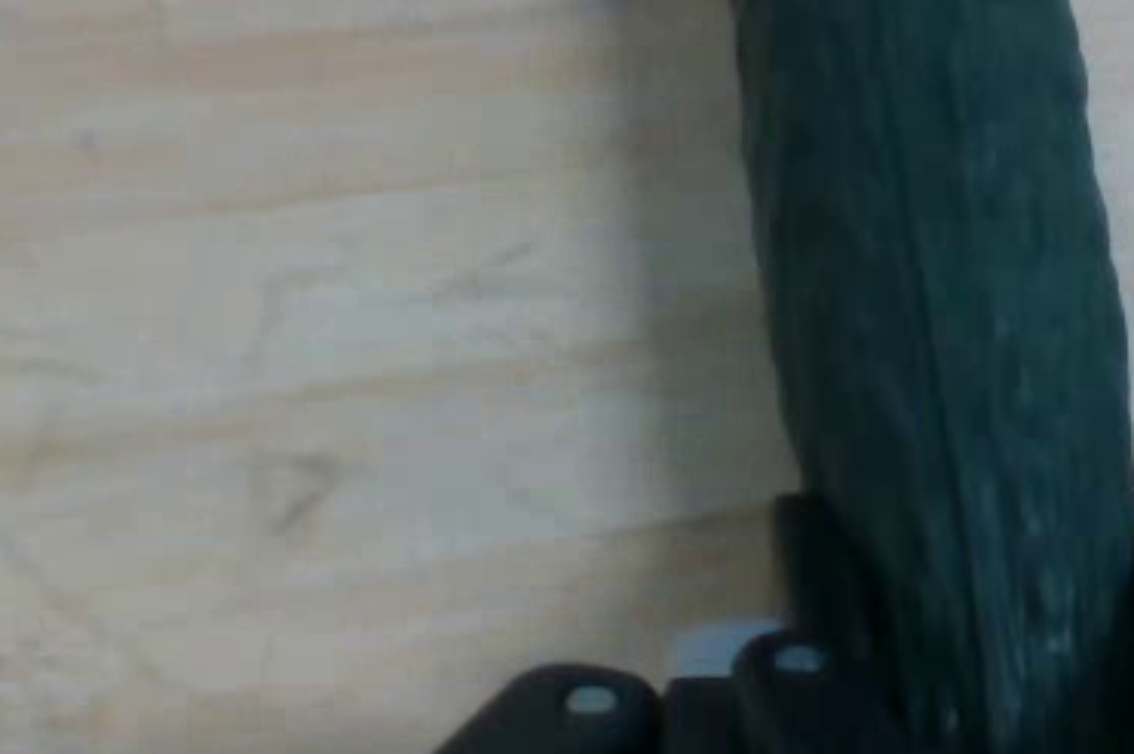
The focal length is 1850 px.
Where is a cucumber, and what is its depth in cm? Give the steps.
Position in the image: (945, 326)
Edge pixels: (766, 290), (1109, 240)
Size in pixels = sqrt((1109 - 766)^2 + (290 - 240)^2) = 347 px
Real size: about 3.4 cm
Distance from the camera = focal length * real size / size in pixels = 1850 * 3.4 / 347 = 18.1 cm
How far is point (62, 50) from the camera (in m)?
0.219
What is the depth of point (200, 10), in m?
0.225
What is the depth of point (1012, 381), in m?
0.174
